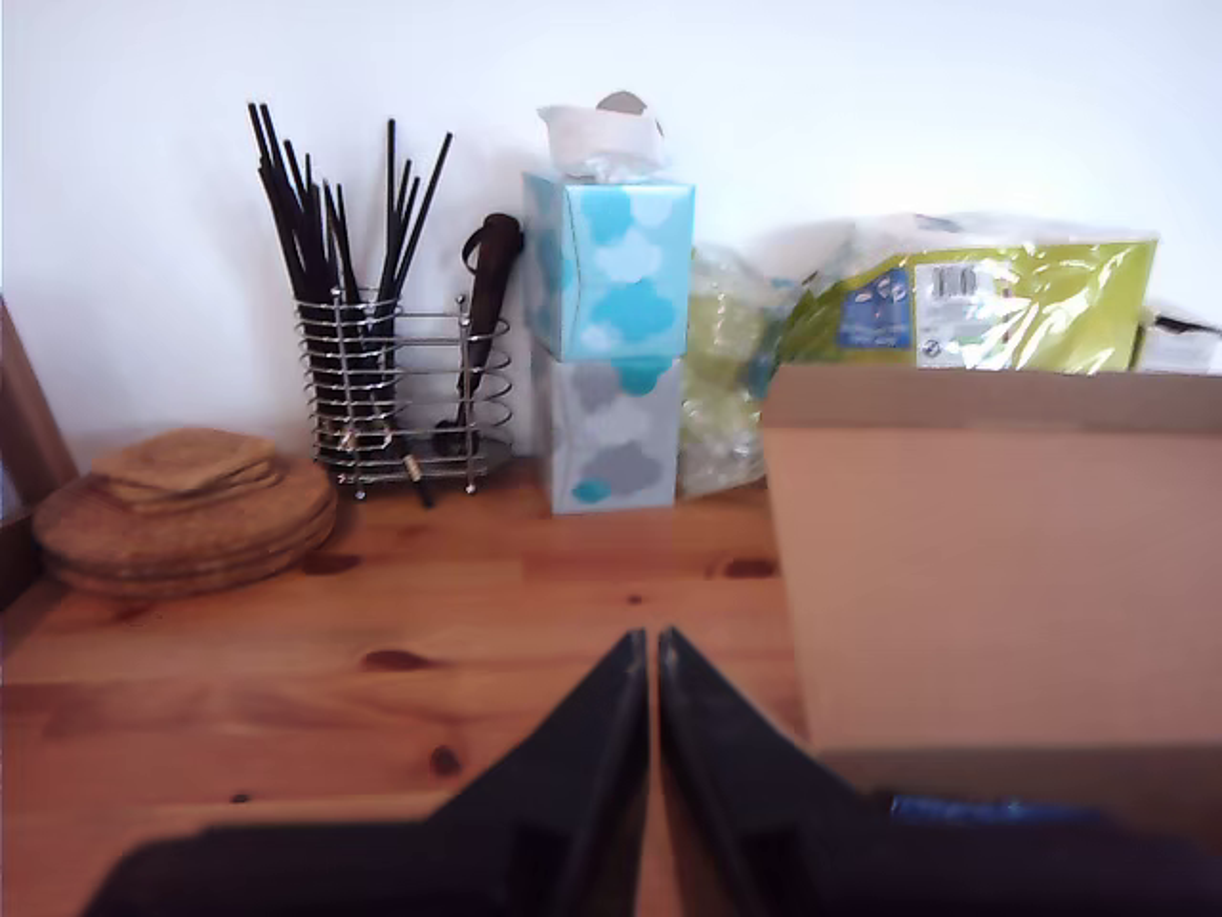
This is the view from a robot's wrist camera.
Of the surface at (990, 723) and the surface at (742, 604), the surface at (742, 604) is lower.
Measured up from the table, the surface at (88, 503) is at 1.5 in.
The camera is 10.9 in above the table.
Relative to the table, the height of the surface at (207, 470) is 2.1 in.
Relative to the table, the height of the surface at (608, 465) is 1.6 in.
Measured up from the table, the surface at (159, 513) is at 1.4 in.
